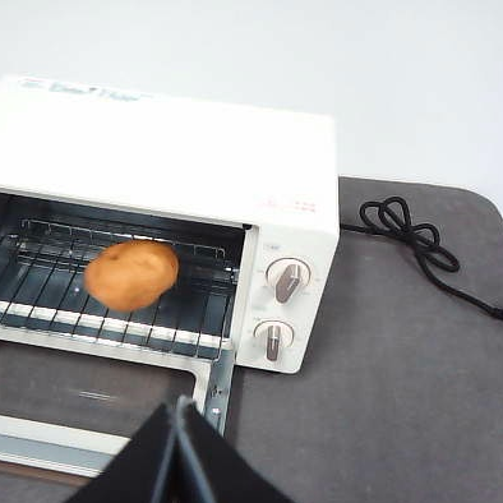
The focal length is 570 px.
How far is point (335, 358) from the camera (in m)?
0.630
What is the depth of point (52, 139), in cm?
52.6
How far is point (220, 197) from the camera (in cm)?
47.7
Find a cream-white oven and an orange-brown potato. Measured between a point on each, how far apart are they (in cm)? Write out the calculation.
Cream-white oven: at (146, 141), depth ≈ 53.5 cm
Orange-brown potato: at (130, 275), depth ≈ 51.4 cm
Offset in the image plane ≈ 12.7 cm
Depth offset = 53.5 − 51.4 = 2.1 cm
Straight-line distance = √(offset in the image plane² + depth offset²) = √(12.7² + 2.1²) = 12.9 cm
